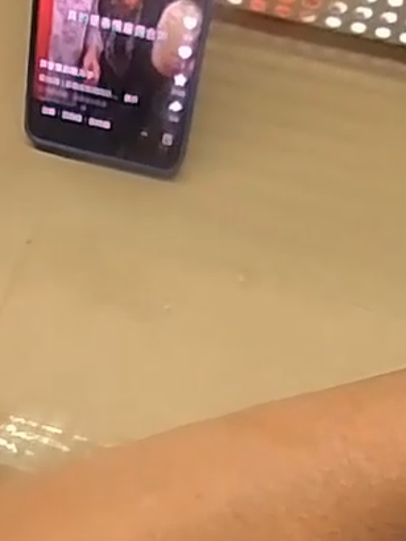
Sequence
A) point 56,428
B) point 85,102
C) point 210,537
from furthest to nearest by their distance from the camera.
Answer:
point 85,102, point 56,428, point 210,537

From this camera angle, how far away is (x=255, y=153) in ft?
1.240

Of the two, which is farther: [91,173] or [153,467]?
[91,173]

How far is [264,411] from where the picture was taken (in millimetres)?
276

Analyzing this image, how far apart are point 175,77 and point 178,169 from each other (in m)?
0.044

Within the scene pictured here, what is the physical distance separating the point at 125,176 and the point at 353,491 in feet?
0.606

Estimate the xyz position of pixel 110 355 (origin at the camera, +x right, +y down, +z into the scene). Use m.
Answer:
(-0.039, 0.036, 0.334)

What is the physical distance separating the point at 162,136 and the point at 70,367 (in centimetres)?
11.1

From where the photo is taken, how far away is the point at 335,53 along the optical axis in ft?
1.359

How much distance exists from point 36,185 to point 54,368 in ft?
0.294

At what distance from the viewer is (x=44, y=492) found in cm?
27.4

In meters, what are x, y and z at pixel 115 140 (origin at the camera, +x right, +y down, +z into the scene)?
(-0.040, -0.060, 0.366)

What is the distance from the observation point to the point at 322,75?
402 millimetres

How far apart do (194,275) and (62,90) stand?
0.335 ft

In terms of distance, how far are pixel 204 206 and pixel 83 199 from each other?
0.182 feet

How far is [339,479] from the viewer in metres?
0.250

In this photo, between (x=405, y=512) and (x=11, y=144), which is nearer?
(x=405, y=512)

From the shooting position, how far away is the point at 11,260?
0.352 m

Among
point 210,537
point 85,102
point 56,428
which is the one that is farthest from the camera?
point 85,102

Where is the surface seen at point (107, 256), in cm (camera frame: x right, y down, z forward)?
(-4.2, -0.6, 35.3)

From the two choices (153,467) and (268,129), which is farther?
(268,129)

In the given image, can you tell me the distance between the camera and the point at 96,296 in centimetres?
34.5

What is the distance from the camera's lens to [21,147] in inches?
14.85
